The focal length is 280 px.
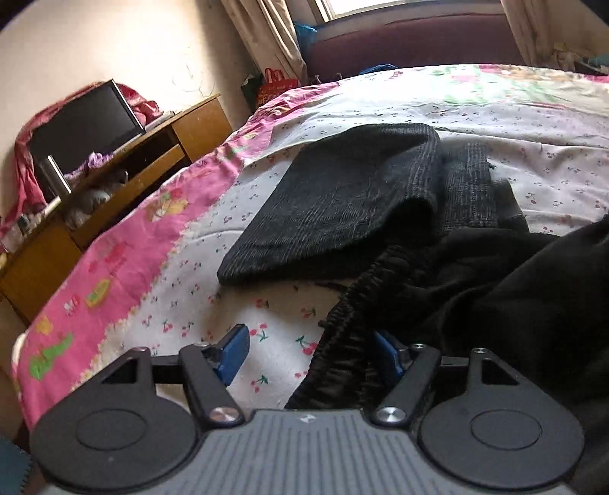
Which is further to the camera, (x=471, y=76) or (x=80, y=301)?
(x=471, y=76)

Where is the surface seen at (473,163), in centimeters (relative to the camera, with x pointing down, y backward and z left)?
(-8.9, -20.9, -14.4)

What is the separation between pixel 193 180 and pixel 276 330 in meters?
0.495

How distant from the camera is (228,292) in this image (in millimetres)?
254

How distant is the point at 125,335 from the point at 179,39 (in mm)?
2181

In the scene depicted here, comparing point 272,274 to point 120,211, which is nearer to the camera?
point 272,274

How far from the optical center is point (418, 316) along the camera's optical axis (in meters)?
0.143

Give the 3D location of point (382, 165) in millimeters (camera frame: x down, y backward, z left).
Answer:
(-95, -254, -70)

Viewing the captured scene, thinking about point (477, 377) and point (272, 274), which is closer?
point (477, 377)

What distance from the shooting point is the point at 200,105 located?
1176mm

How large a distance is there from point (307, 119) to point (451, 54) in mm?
1704

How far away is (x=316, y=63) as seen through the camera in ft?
5.868

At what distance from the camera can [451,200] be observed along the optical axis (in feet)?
0.627

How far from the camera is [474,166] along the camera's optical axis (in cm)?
20.5

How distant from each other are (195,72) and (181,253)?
6.481ft

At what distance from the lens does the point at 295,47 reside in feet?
5.571

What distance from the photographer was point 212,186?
512 millimetres
